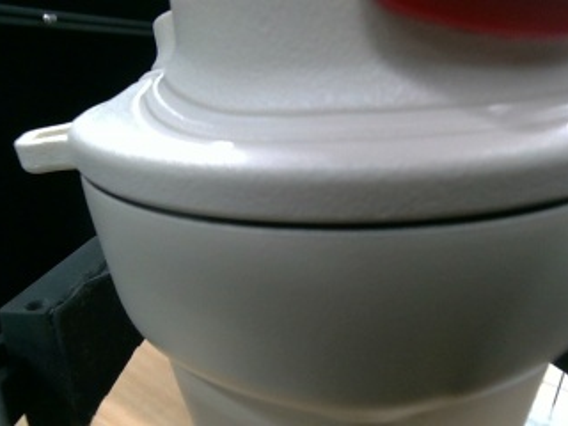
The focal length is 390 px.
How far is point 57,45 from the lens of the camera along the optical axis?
0.99 metres

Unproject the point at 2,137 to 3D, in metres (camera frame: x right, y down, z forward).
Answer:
(-0.662, -0.178, 0.930)

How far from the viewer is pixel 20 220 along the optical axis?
3.217 ft

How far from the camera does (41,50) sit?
3.154ft

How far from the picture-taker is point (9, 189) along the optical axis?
955mm

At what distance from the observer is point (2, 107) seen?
920mm

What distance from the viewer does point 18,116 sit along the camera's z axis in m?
0.95

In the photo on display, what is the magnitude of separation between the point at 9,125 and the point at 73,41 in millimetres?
271

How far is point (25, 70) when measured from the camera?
3.095 feet

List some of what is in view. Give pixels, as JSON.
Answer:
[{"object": "cup", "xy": [368, 267]}]

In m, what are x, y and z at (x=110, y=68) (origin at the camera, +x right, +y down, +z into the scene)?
(-0.494, -0.415, 1.120)

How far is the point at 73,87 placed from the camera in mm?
1045
